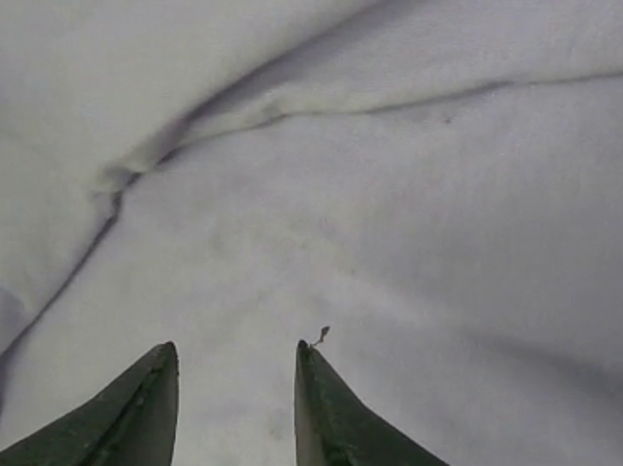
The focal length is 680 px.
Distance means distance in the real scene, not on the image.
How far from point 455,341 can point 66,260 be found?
15.1 centimetres

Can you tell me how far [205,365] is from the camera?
219 millimetres

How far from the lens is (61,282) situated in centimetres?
25.3

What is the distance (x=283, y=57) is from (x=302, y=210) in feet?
0.132

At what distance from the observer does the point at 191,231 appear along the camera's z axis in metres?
0.210

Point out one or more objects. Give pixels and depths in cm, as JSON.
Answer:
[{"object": "cloth", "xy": [470, 212], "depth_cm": 16.1}]

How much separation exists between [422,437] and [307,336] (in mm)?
42

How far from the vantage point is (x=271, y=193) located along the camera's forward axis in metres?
0.191

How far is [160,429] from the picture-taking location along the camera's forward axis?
0.127 meters

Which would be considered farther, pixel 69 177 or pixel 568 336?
pixel 69 177

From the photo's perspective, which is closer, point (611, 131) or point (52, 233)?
point (611, 131)

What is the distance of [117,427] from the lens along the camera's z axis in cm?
9.4

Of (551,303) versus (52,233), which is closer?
(551,303)

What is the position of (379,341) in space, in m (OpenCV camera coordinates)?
(0.018, 0.029, 0.181)

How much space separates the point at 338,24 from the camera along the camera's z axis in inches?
6.50

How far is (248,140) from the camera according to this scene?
0.191m

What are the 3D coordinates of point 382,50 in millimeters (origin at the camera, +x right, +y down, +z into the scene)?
(16, -42, 161)

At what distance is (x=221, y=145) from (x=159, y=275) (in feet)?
0.175
